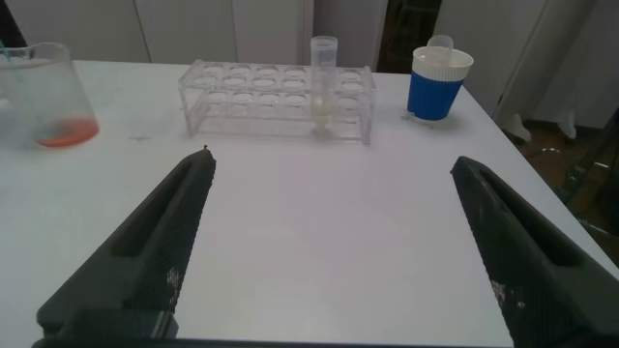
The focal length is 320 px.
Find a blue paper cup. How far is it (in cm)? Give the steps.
Position in the image: (441, 63)
Edge pixels: (436, 120), (444, 47)
Size in pixels = sqrt((444 - 436)**2 + (120 - 47)**2) = 73 px
True size ~ 9.8 cm
Depth = focal length * true size / size in pixels = 320 * 9.8 / 73 = 43.0 cm
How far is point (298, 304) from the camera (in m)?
0.244
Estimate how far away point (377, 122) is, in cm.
46.0
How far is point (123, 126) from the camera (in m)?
0.433
